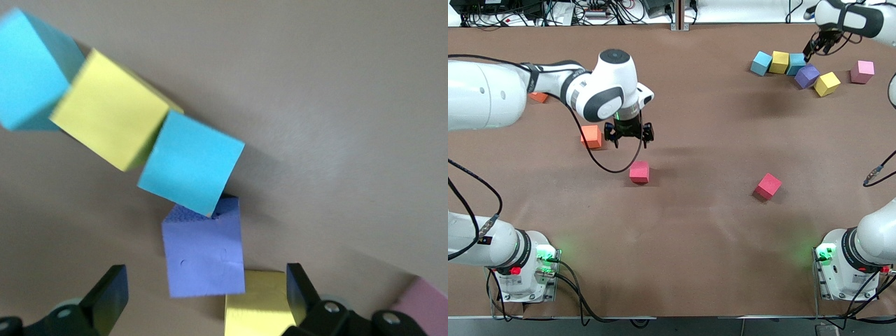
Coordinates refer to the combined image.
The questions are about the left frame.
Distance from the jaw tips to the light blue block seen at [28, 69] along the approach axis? Around 3.8 centimeters.
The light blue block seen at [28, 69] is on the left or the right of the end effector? Left.
